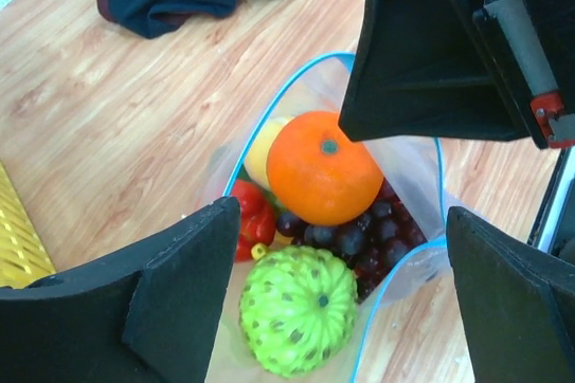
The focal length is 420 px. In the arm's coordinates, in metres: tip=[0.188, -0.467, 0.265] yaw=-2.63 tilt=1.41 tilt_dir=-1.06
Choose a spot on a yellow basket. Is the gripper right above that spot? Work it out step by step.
Yellow basket: pixel (24, 262)
Spot straight below the gripper: (344, 290)
Error right in the picture ~ -0.248 m
Error up in the picture ~ 0.027 m
Picture right, in the arm's axes = (cos(yaw), sin(yaw)) = (cos(-2.63), sin(-2.63)) = (-0.872, -0.490)
Picture up, in the arm's axes = (-sin(yaw), cos(yaw)) = (0.490, -0.872)
Move = error right * picture right + error up * picture up = -0.248 * (-0.872, -0.490) + 0.027 * (0.490, -0.872) = (0.229, 0.098) m
Goal = tip + move = (0.188, -0.467) + (0.229, 0.098) = (0.417, -0.369) m
Length of the move = sqrt(0.229**2 + 0.098**2) = 0.249 m
Lined up (within 0.02 m)? 0.249 >= 0.02, so no
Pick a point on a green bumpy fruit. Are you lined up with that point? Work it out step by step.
Green bumpy fruit: pixel (298, 305)
Spot straight below the gripper: (344, 290)
Error right in the picture ~ -0.026 m
Error up in the picture ~ -0.012 m
Picture right, in the arm's axes = (cos(yaw), sin(yaw)) = (cos(-2.63), sin(-2.63)) = (-0.872, -0.490)
Picture up, in the arm's axes = (-sin(yaw), cos(yaw)) = (0.490, -0.872)
Move = error right * picture right + error up * picture up = -0.026 * (-0.872, -0.490) + (-0.012) * (0.490, -0.872) = (0.017, 0.023) m
Goal = tip + move = (0.188, -0.467) + (0.017, 0.023) = (0.205, -0.444) m
Length of the move = sqrt(0.017**2 + 0.023**2) = 0.029 m
Lined up (within 0.02 m)? 0.029 >= 0.02, so no
